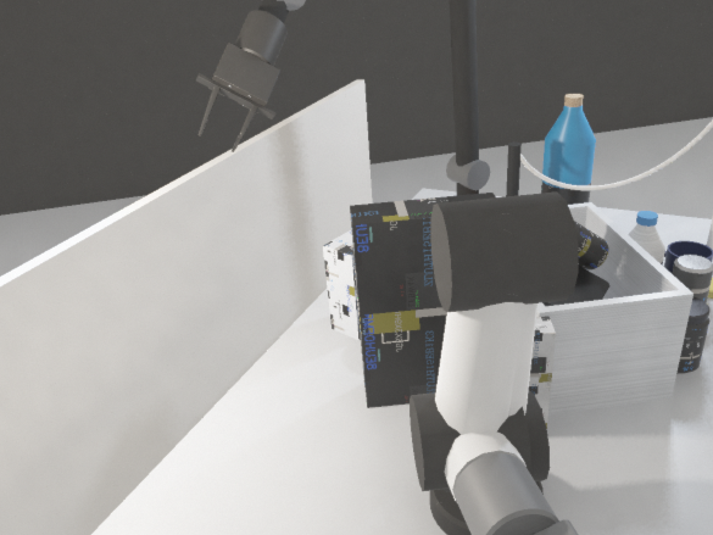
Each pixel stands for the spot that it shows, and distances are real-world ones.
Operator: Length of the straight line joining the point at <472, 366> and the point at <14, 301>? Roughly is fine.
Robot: 562 mm
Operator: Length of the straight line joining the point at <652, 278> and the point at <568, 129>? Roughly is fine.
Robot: 360 mm
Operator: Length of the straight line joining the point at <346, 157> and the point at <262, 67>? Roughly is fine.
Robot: 525 mm
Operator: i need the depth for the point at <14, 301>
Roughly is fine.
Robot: 792 mm
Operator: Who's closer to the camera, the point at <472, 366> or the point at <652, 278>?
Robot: the point at <472, 366>
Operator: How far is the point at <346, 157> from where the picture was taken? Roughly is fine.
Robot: 1553 mm
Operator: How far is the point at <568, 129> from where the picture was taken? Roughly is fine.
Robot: 1138 mm
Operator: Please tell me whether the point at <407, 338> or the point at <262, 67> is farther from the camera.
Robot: the point at <262, 67>
